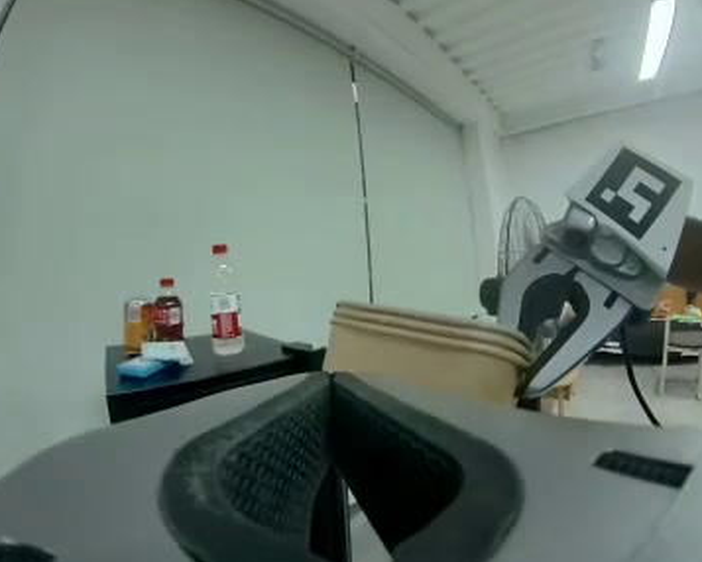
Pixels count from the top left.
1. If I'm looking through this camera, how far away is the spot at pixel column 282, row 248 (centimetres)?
I'd say 123.5cm.
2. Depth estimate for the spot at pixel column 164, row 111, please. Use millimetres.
It's 844mm away.
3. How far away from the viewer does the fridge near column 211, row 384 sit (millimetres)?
It's roughly 447mm from the lens.
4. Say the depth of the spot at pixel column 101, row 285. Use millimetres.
Maybe 744mm.
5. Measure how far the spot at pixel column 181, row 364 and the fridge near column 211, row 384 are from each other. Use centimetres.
roughly 8.4cm
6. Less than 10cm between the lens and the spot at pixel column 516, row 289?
No
